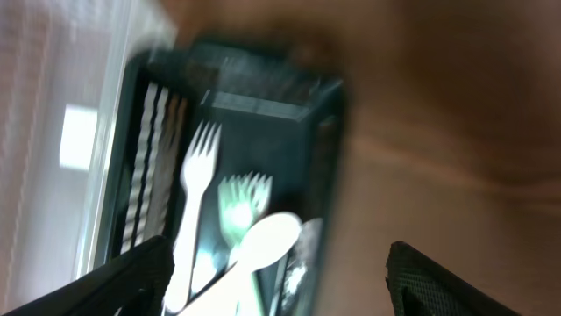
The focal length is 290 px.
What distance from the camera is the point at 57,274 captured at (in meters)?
0.254

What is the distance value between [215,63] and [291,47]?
6.6 centimetres

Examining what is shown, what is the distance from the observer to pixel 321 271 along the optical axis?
0.813 ft

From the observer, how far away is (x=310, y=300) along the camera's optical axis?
0.816 ft

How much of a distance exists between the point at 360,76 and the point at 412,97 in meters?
0.047

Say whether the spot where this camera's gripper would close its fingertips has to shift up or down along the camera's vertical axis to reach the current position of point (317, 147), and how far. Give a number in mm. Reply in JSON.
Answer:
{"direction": "up", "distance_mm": 42}

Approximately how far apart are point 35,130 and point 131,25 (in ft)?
0.416

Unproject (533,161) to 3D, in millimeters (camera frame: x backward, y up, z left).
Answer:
(-239, -4, -217)

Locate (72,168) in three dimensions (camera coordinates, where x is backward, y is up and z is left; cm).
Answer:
(-25.1, -1.1, 18.3)

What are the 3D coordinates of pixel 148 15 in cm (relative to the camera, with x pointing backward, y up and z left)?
(-24.4, 12.2, 11.2)

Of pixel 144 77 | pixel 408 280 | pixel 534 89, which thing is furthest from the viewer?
pixel 534 89

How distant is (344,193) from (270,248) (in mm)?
79

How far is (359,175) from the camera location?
244mm

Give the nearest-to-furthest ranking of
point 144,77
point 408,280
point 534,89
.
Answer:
1. point 408,280
2. point 144,77
3. point 534,89

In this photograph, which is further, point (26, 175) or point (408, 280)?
point (26, 175)

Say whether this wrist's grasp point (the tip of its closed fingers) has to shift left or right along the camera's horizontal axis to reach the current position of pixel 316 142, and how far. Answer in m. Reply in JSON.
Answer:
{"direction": "right", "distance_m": 0.033}

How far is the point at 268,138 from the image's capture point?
0.242m

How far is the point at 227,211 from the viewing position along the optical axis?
0.241m

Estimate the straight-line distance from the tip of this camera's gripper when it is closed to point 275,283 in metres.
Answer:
0.170

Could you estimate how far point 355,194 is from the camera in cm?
24.5

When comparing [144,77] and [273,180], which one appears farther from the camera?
[273,180]

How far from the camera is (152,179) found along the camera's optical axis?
0.210 metres

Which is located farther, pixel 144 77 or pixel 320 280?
pixel 320 280

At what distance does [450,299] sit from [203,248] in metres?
0.213

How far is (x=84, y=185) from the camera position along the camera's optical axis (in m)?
0.250

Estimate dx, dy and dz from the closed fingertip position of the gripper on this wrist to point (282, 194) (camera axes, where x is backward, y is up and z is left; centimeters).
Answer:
(-14.8, 0.3, -0.4)

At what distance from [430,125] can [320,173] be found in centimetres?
10.2
